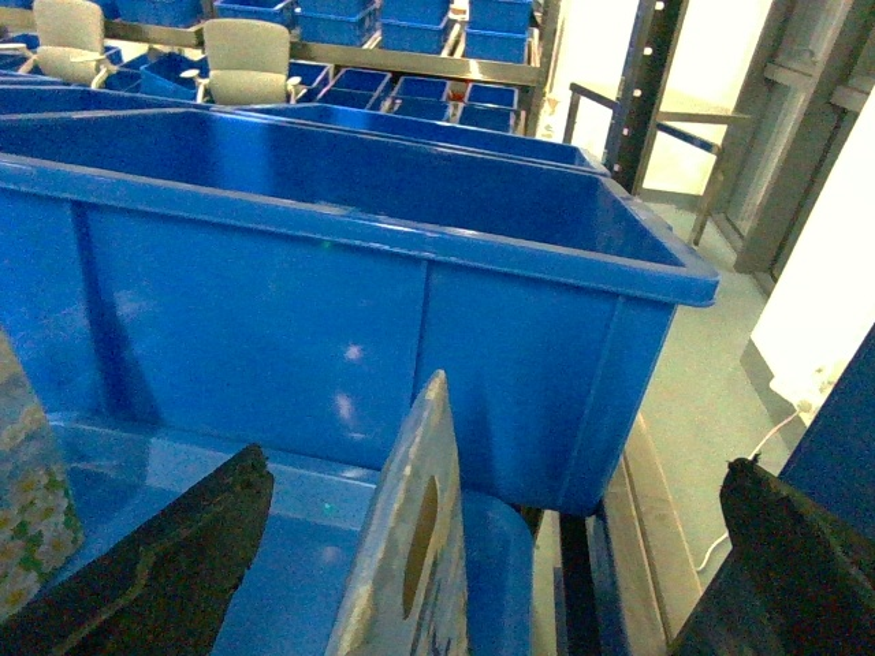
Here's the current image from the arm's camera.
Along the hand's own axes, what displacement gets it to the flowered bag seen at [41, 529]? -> Left by 21.4cm, down by 14.6cm and forward by 10.5cm
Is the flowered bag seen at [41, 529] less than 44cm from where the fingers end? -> Yes
